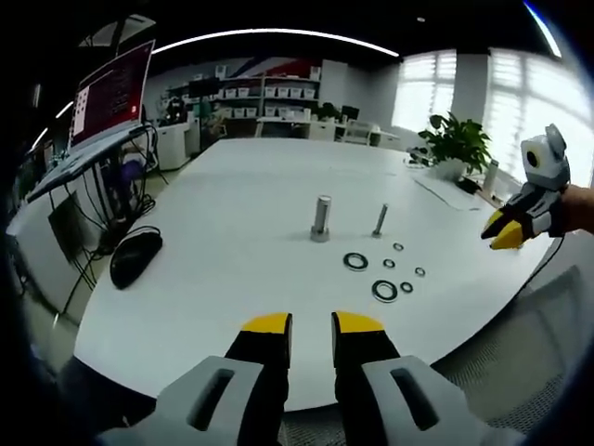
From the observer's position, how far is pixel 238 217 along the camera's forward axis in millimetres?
336

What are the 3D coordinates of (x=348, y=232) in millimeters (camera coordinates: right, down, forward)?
(70, 11, 329)

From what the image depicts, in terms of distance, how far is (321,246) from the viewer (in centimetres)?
29.2

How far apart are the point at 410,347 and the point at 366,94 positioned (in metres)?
5.987

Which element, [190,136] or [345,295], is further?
[190,136]

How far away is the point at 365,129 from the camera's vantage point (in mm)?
2852

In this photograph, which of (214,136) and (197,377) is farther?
(214,136)

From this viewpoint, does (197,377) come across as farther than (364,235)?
No

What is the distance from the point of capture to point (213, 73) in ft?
11.986

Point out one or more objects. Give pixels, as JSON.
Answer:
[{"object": "black mouse", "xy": [135, 259]}]

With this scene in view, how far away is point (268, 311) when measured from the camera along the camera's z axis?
0.630 ft

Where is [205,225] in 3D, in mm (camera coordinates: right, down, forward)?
(-177, -1, 308)

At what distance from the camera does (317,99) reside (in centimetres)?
443.1

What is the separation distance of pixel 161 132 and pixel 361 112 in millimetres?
4918

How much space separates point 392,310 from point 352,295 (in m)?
0.054

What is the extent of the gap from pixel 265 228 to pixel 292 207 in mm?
86

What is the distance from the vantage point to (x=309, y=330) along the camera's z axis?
17.9 cm

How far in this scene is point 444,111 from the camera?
214.6 centimetres
